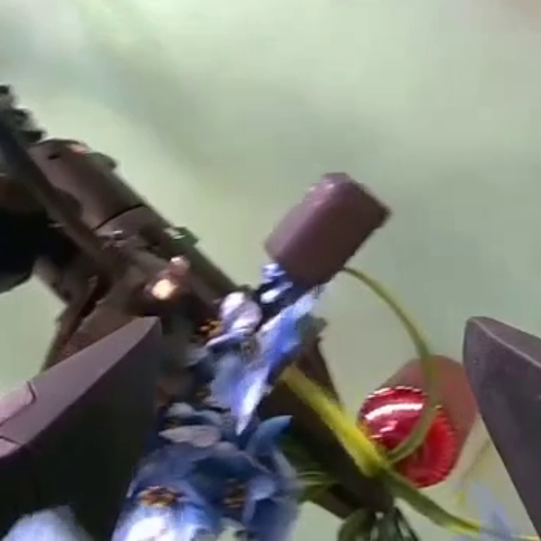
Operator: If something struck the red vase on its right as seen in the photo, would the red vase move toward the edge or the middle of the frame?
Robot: The middle
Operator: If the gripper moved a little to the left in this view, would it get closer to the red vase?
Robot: No
